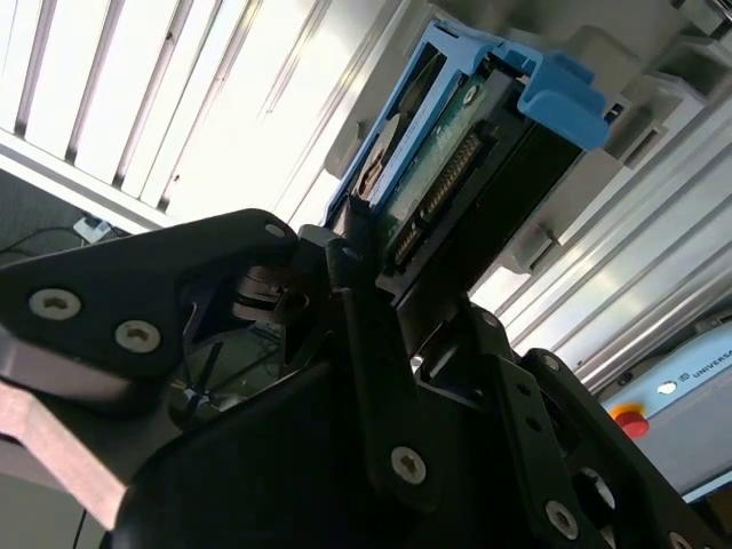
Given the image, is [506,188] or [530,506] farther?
[506,188]

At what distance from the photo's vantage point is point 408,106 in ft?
0.594

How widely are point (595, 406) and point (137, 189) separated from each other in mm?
387

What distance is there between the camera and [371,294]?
0.100 metres

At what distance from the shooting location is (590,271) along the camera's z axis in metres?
0.421

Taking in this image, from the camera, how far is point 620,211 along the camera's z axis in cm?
38.6

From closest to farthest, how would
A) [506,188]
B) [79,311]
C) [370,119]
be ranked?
[79,311], [506,188], [370,119]

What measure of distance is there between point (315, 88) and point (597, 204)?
0.827ft

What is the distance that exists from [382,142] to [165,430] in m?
0.148

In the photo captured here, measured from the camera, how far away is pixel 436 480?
0.065 meters

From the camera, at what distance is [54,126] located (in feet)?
1.175

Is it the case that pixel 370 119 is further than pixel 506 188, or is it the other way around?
pixel 370 119

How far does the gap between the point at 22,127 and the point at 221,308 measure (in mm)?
379

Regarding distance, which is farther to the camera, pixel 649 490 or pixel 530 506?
pixel 649 490

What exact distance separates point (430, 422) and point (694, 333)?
1.607 ft

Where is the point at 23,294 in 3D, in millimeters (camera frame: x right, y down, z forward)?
(-49, 3, 65)

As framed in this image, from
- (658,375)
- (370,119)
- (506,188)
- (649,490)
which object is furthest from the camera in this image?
(658,375)

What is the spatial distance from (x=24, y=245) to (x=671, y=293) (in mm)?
1663

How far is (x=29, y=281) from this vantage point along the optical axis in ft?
0.220

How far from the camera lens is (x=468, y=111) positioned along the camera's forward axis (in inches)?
4.69

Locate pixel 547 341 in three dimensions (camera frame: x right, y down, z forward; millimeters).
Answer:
(189, 71, 466)

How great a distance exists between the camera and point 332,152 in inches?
14.25

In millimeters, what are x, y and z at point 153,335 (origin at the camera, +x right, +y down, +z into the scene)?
(-32, 10, 69)
